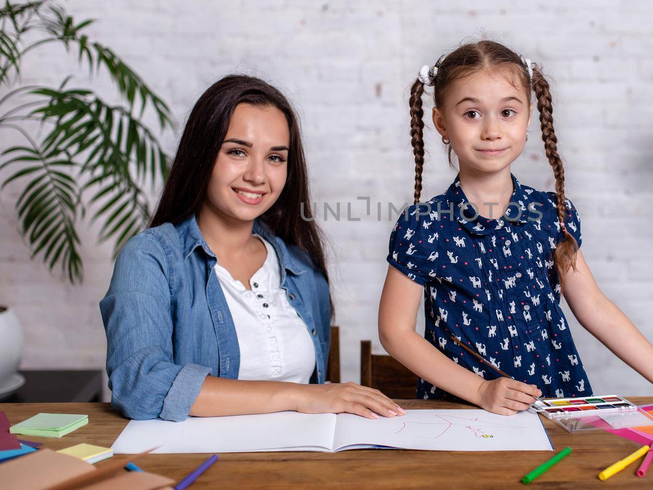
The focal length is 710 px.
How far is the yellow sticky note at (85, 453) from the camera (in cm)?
88.9
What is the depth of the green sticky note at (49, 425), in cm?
98.8
